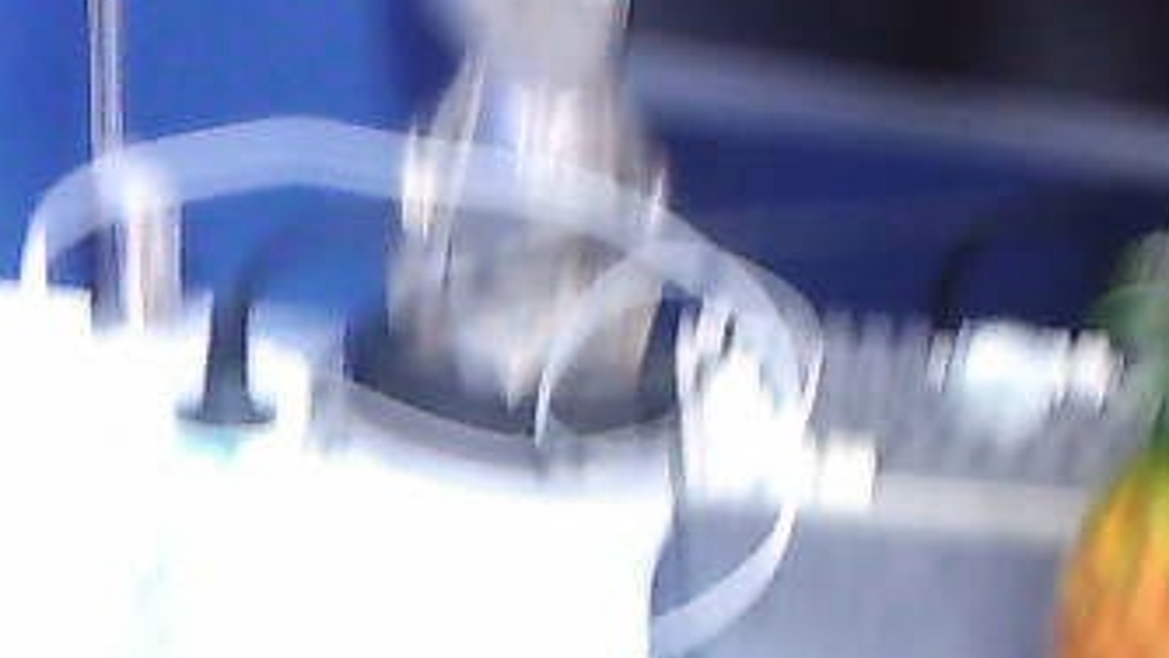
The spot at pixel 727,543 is 0 mm above the work surface.
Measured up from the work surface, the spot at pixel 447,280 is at 46 mm.
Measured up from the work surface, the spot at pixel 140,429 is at 0 mm.
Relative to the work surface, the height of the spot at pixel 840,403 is 21 mm.
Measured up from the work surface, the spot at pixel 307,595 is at 22 mm.
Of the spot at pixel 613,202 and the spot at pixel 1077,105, the spot at pixel 1077,105 is higher.
